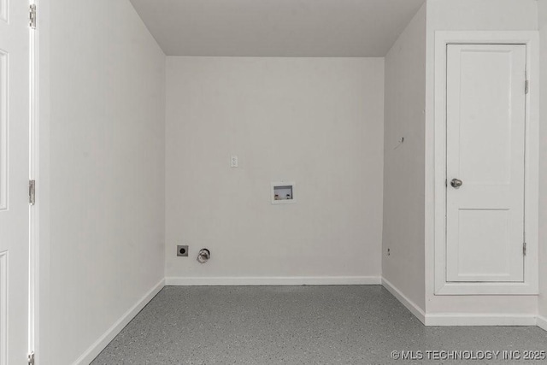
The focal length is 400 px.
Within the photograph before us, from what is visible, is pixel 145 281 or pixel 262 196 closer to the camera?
pixel 145 281

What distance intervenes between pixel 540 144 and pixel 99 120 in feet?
9.73

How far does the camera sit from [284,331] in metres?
2.69

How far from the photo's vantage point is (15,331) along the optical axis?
160cm

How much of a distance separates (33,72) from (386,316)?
2743 mm

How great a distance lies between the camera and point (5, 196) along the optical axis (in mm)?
1545

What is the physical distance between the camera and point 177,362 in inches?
86.7

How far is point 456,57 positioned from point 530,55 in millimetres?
523

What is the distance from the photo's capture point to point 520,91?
2830 millimetres

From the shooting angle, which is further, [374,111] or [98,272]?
[374,111]

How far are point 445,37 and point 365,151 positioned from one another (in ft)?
4.87

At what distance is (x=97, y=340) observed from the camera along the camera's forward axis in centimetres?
231

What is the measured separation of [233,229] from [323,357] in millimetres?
1981

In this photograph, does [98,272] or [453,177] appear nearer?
[98,272]

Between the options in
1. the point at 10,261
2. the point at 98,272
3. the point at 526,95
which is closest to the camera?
the point at 10,261

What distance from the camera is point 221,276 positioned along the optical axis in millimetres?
4031

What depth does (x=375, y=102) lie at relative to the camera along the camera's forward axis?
13.4 ft

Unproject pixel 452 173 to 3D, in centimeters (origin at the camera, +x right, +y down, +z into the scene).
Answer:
(128, -7, 283)

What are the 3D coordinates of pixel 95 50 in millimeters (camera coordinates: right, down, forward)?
(-1033, -763, 2293)

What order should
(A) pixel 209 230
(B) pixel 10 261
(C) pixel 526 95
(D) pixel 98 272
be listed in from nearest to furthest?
(B) pixel 10 261 < (D) pixel 98 272 < (C) pixel 526 95 < (A) pixel 209 230

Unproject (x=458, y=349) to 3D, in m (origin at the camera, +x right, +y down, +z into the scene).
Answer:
(1.12, 1.01, 2.40)

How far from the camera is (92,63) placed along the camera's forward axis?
2254mm

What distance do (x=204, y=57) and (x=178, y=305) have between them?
2418mm
